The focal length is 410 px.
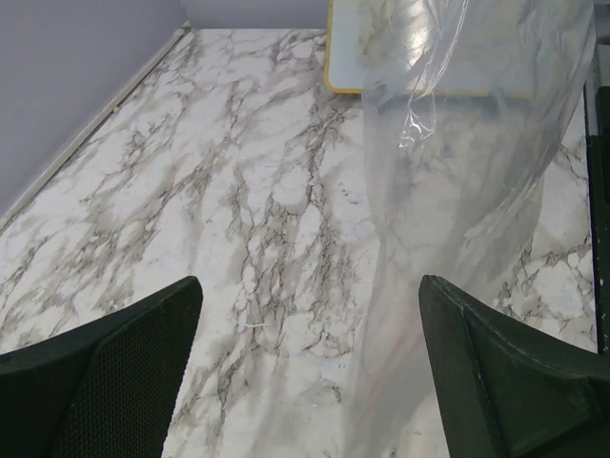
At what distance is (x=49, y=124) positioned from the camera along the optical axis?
2.153 ft

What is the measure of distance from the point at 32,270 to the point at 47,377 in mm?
533

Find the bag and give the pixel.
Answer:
(475, 143)

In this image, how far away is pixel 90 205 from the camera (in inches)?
22.51

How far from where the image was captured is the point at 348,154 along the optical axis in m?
0.534

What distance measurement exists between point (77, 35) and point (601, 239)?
0.778m

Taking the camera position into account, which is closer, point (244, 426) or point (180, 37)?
point (244, 426)

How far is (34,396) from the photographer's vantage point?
0.221 ft

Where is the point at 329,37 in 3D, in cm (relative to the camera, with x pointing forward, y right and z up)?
(58.0, 3.5, 26.8)

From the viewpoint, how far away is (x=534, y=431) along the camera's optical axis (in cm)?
6.7

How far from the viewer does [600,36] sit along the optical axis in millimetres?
572

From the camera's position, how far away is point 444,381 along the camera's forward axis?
119 mm

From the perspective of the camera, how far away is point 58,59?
2.141 feet

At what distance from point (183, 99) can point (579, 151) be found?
1.907 feet

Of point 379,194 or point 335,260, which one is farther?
point 379,194

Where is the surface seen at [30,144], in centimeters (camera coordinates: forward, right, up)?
(63.5, -40.7, 12.5)

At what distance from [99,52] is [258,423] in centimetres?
66.6

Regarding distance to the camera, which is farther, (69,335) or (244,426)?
(244,426)
